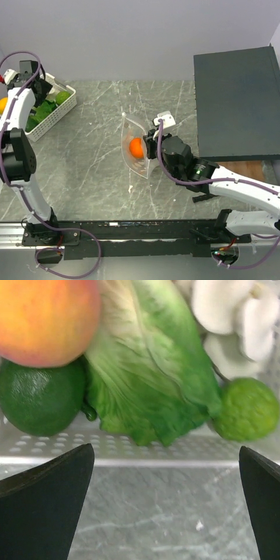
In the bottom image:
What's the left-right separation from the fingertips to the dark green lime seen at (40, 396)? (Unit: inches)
Left: 3.7 inches.

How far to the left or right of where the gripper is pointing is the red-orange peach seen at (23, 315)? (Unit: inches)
Left: 2.6 inches.

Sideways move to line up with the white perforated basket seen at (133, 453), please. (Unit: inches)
Left: 1.2 inches.

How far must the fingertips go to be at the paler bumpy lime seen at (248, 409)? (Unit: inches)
Around 5.1 inches.

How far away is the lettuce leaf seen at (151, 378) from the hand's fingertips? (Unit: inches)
Around 2.7 inches.

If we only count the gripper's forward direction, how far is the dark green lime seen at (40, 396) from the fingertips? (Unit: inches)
Around 1.9 inches.

